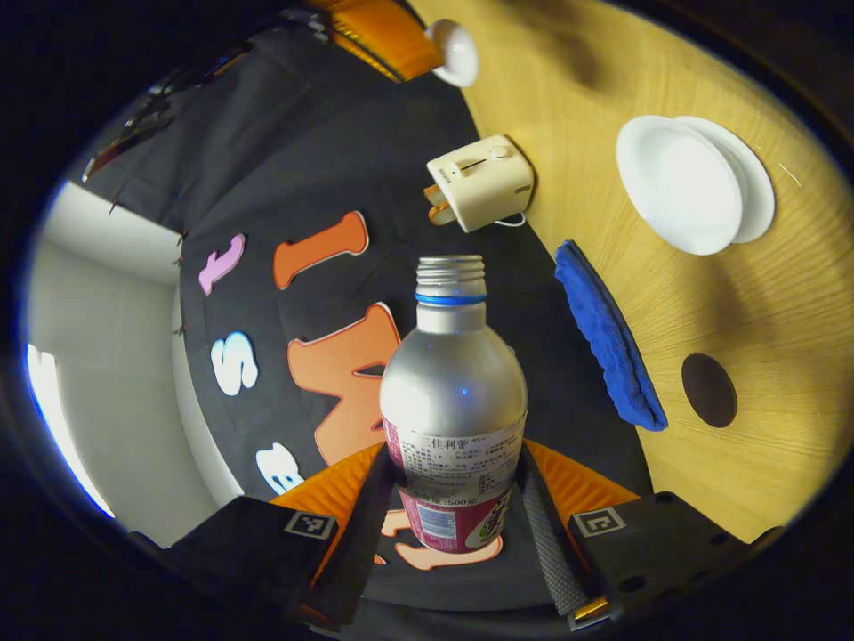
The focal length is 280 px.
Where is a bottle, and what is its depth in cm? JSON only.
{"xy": [455, 394], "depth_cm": 9.2}
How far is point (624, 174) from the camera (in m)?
0.11
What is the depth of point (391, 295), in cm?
56.8
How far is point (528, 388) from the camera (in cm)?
47.0
